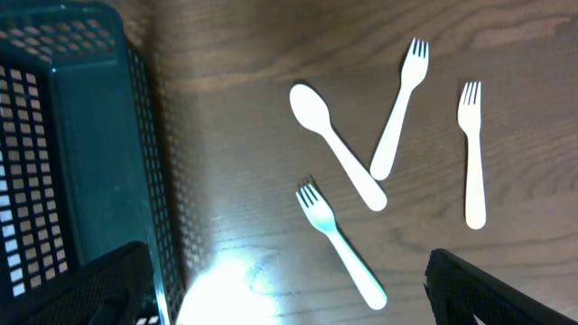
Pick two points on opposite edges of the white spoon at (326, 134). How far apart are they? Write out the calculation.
True size ≈ 16.0 cm
Edges: (294, 85), (377, 210)
Size in pixels = √((377 - 294)² + (210 - 85)²) = 150 px
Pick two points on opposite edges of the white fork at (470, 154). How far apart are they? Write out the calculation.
True size ≈ 16.1 cm
Edges: (468, 83), (474, 228)
Size in pixels = √((474 - 468)² + (228 - 83)²) = 145 px
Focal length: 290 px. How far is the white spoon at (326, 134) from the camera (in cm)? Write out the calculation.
Depth = focal length · true size / size in pixels = 290 · 16.0 / 150 = 30.9 cm
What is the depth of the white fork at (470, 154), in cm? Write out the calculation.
Depth = focal length · true size / size in pixels = 290 · 16.1 / 145 = 32.2 cm
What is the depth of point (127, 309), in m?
0.08
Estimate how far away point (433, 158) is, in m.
0.32
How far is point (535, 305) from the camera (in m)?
0.06
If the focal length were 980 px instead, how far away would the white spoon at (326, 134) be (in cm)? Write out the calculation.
Depth = focal length · true size / size in pixels = 980 · 16.0 / 150 = 104.5 cm
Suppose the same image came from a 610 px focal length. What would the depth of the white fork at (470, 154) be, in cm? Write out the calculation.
Depth = focal length · true size / size in pixels = 610 · 16.1 / 145 = 67.7 cm
